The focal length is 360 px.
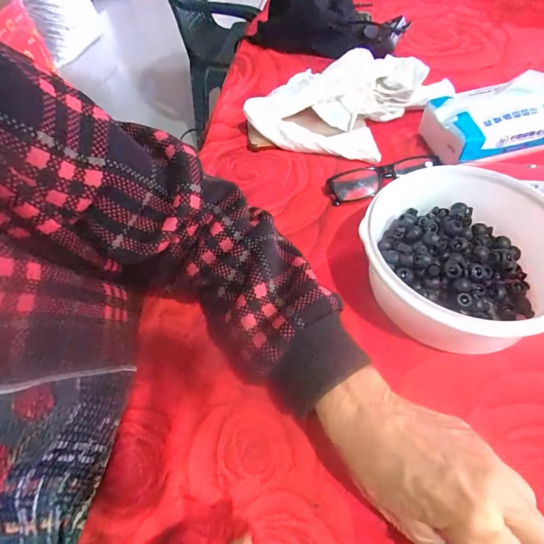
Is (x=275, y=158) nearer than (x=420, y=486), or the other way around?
(x=420, y=486)

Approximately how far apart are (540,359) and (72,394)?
339 millimetres

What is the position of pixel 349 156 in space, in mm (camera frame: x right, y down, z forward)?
(100, -150, 440)

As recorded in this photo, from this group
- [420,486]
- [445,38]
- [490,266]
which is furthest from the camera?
[445,38]

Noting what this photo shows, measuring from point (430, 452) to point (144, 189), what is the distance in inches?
8.84

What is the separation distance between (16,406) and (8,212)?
0.096 meters

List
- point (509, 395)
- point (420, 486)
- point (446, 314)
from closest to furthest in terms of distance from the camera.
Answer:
point (420, 486) < point (446, 314) < point (509, 395)

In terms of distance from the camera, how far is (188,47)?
95.6 centimetres

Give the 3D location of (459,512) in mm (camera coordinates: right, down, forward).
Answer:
(90, 113, 180)

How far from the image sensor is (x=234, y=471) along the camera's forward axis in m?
0.273

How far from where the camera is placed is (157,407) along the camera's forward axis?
0.301 m

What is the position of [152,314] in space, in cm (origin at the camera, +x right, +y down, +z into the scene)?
(-11.0, 3.7, 34.7)

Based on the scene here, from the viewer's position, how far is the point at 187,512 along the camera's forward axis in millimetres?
261

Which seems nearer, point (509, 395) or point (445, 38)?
point (509, 395)

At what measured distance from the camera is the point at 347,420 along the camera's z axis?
0.216 m

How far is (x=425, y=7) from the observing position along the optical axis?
2.356ft

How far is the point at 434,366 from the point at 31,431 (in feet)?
0.903

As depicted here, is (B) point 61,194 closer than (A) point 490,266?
Yes

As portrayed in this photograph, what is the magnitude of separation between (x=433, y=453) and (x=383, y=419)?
0.096 feet

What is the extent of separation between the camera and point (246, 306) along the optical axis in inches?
9.53

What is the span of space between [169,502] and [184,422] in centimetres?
4.9

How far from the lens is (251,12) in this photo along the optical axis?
771 millimetres

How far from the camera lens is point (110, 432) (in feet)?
0.875
